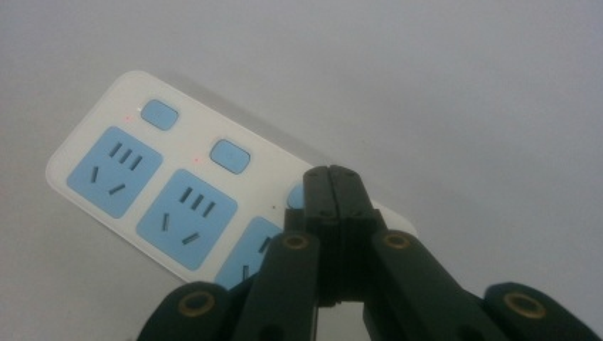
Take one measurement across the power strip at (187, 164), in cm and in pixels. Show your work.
Physical size: about 7.0 cm
Endpoints: (133, 243), (222, 115)
Apparent size = sqrt((222 - 133)^2 + (243 - 115)^2) = 156 px
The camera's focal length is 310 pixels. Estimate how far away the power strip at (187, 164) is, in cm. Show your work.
Depth = focal length * physical size / apparent size = 310 * 7.0 / 156 = 13.9 cm
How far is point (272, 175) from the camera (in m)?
0.139
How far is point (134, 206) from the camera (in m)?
0.137
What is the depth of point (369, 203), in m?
0.087
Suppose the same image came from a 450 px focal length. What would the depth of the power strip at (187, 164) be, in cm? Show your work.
Depth = focal length * physical size / apparent size = 450 * 7.0 / 156 = 20.2 cm
